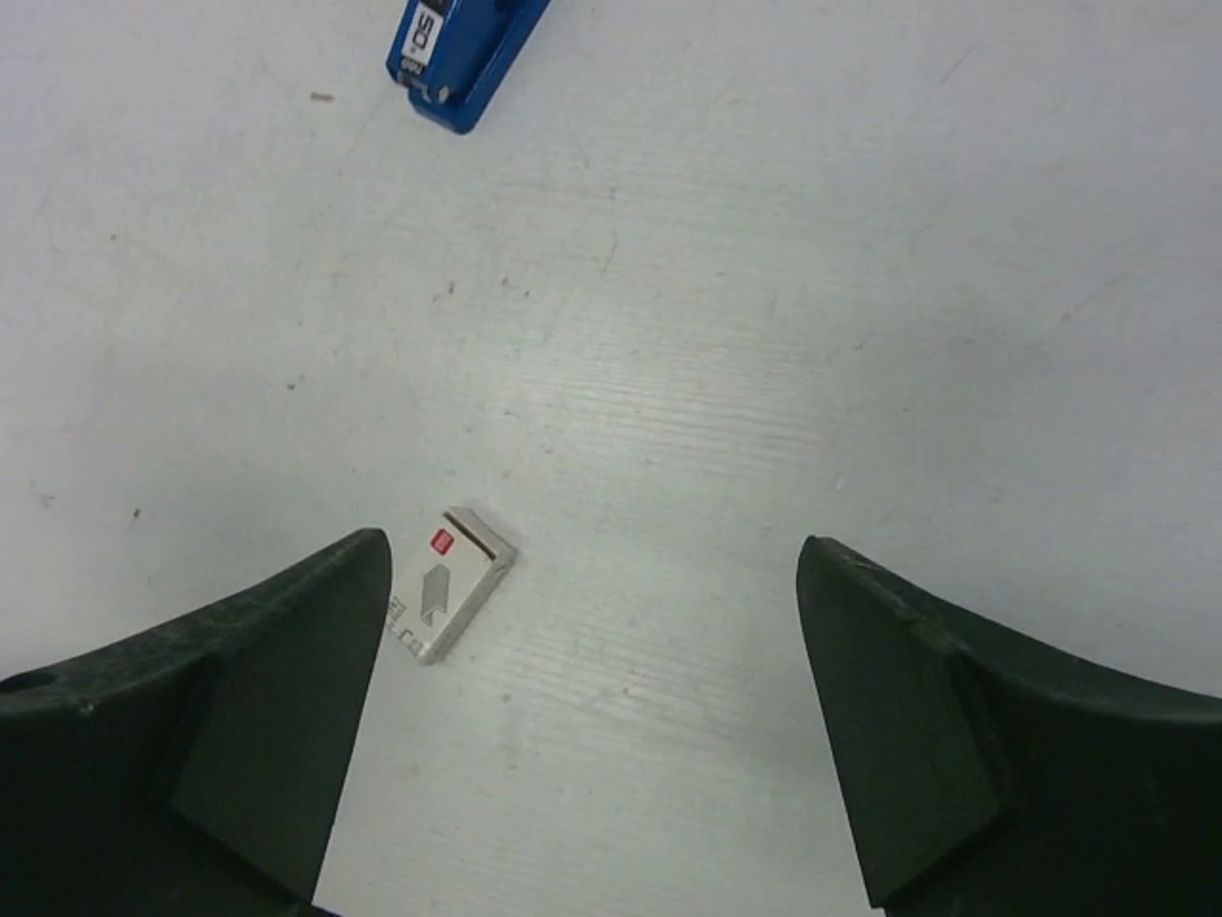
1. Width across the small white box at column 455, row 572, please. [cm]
It's about 3.3 cm across.
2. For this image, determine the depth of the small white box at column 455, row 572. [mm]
Roughly 291 mm from the viewpoint.
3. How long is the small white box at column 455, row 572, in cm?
Roughly 5.4 cm at its longest.
